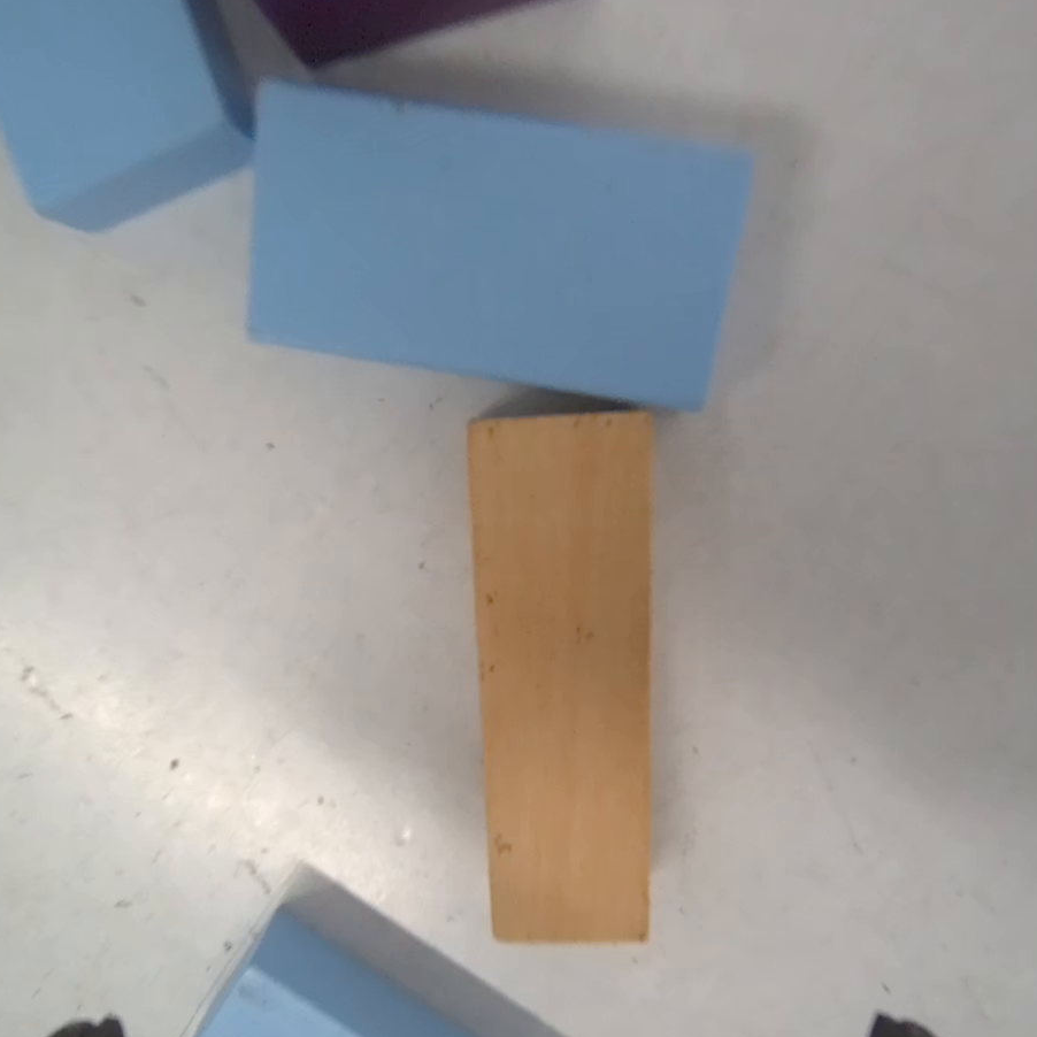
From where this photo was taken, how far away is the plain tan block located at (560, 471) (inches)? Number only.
3.9
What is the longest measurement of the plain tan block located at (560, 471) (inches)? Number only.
2.8
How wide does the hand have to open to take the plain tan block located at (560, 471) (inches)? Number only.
0.9
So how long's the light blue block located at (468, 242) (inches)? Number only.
2.3
